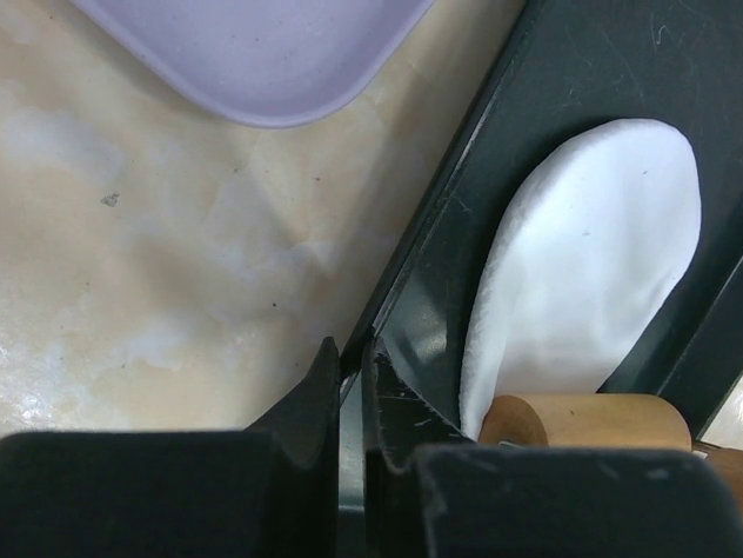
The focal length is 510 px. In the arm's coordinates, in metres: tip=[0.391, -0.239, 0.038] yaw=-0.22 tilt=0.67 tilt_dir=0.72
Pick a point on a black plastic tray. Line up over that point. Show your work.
Black plastic tray: pixel (725, 67)
Where the gripper would land: (324, 319)
Offset right in the image ≈ 0.182 m
Offset up in the image ≈ 0.083 m
Image right, in the arm's axes = (cos(yaw), sin(yaw)) = (cos(-0.22), sin(-0.22)) = (0.976, -0.218)
Image up, in the arm's axes = (-sin(yaw), cos(yaw)) = (0.218, 0.976)
Move = offset right × image right + offset up × image up = 0.182 × (0.976, -0.218) + 0.083 × (0.218, 0.976) = (0.196, 0.041) m
Goal = tip + move = (0.391, -0.239) + (0.196, 0.041) = (0.587, -0.198) m
Distance to move = √(0.196² + 0.041²) = 0.200 m
Lined up before the move (within 0.02 m)? 0.200 ≥ 0.02, so no
